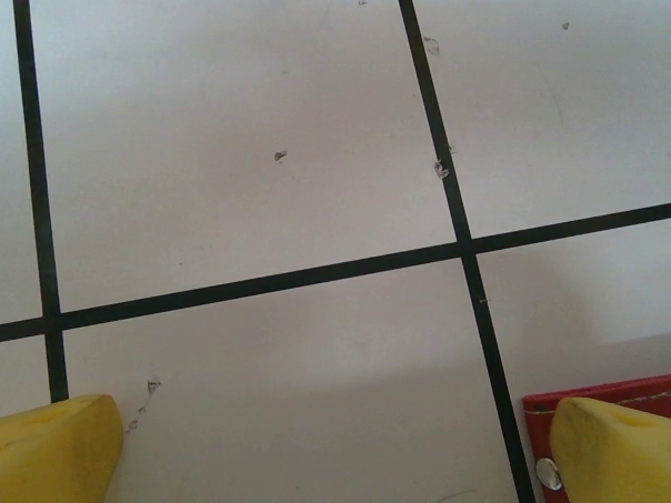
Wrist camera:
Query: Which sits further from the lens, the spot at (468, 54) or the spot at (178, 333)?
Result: The spot at (468, 54).
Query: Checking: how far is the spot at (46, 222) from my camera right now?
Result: Approximately 0.103m.
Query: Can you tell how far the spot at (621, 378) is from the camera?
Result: Approximately 0.108m.
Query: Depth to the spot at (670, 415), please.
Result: Approximately 0.098m.
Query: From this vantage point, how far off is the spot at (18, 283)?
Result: Approximately 0.100m.
